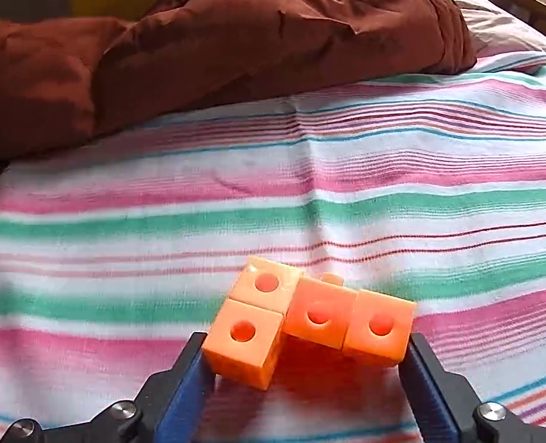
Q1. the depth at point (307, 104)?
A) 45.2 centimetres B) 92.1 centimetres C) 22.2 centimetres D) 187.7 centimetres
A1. C

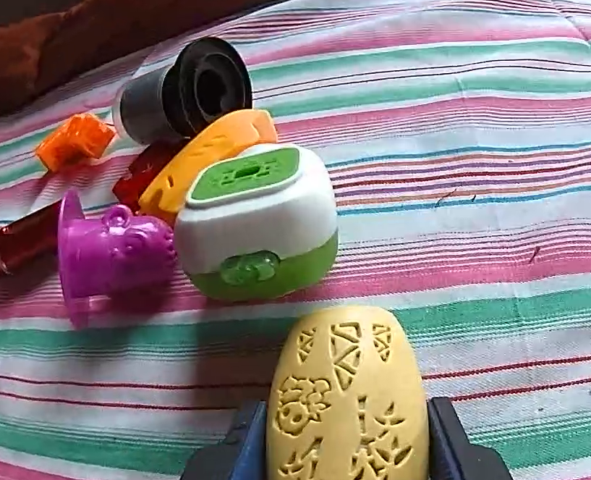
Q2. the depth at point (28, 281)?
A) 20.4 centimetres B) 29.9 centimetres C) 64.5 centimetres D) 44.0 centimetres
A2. A

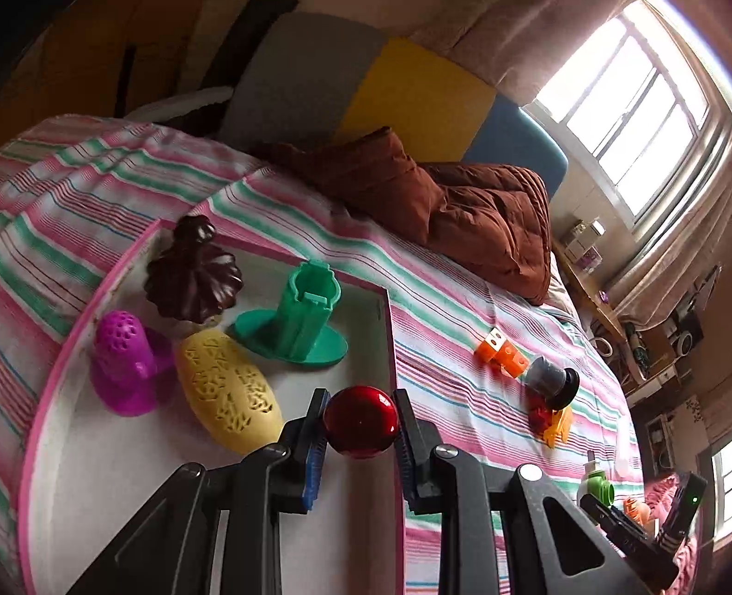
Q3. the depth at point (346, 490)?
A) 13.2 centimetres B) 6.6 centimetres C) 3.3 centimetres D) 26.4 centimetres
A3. A

